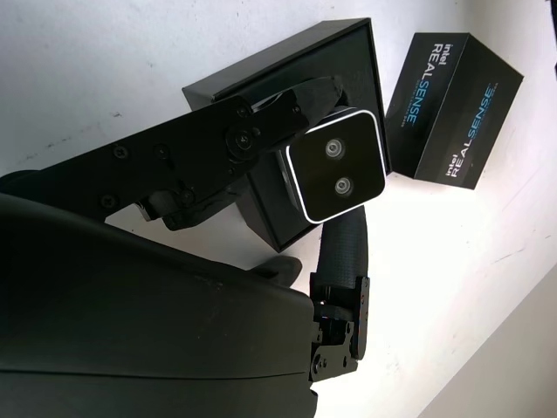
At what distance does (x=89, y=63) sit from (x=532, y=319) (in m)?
0.904

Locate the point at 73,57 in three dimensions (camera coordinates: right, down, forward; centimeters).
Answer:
(-7.9, -5.8, 13.3)

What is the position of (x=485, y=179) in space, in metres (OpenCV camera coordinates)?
(0.231, -0.033, 0.375)

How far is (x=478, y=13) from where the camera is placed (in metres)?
0.261

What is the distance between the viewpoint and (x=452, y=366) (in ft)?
1.939

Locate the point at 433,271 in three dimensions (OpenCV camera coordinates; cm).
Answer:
(18.1, 7.3, 39.5)

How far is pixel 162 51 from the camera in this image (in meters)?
0.148

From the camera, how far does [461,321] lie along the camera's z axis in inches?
20.73

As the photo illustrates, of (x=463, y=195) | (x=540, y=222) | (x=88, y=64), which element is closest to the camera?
(x=88, y=64)

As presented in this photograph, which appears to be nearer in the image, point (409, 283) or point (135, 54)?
point (135, 54)

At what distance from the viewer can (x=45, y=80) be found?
131mm

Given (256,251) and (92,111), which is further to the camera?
(256,251)

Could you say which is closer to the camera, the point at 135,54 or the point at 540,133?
the point at 135,54

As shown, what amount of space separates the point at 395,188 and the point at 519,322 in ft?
2.078

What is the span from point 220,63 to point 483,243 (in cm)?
42.9

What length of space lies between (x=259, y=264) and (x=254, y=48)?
0.130 m

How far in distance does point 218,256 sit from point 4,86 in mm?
126

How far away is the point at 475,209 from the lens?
392 mm

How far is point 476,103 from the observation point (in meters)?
0.233

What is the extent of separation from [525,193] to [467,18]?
0.314 m

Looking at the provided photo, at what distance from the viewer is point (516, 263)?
1.868ft

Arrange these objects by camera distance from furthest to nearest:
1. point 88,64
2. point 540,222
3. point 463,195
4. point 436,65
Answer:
point 540,222 → point 463,195 → point 436,65 → point 88,64

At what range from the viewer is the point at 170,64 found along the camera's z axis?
15.2cm
